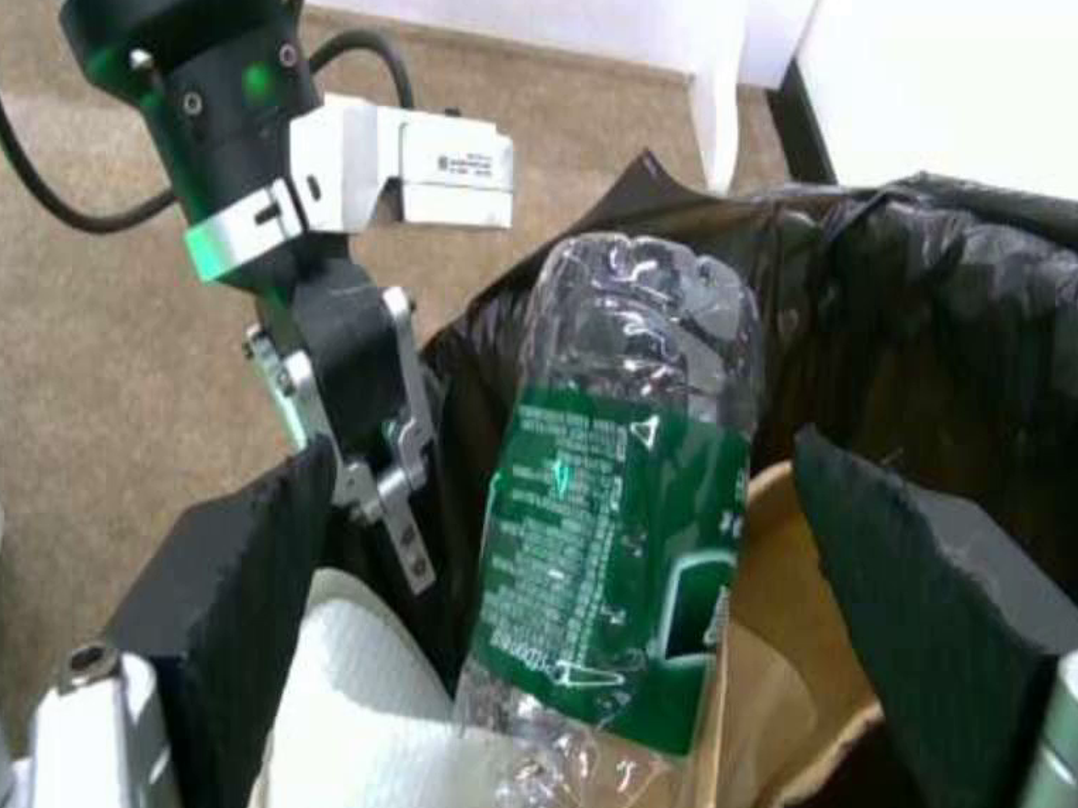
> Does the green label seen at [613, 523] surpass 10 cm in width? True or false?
False
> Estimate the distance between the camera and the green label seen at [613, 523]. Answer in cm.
14.9
